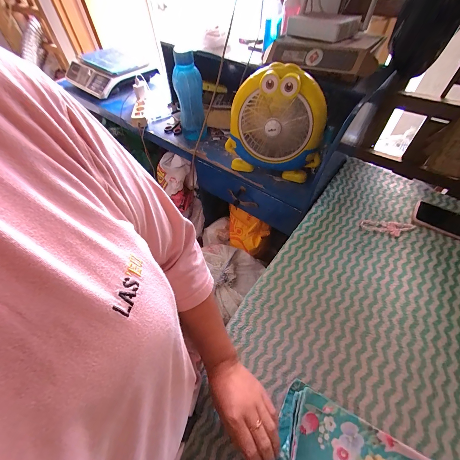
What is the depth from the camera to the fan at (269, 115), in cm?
59.6
